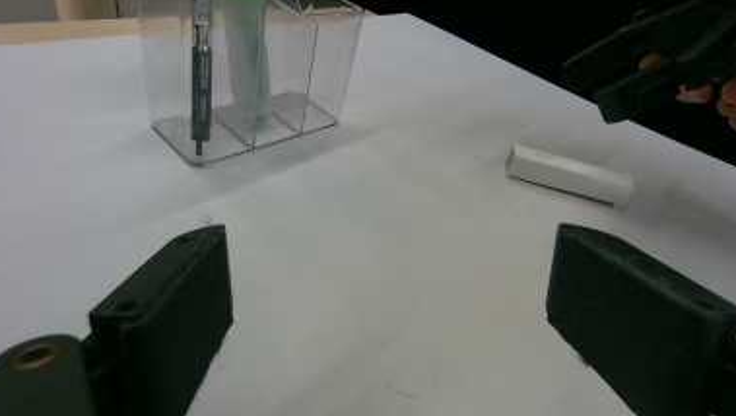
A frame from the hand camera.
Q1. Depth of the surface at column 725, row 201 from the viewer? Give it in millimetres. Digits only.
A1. 386

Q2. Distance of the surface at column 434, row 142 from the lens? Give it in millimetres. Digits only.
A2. 347

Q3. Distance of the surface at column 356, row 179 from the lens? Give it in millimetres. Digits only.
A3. 283

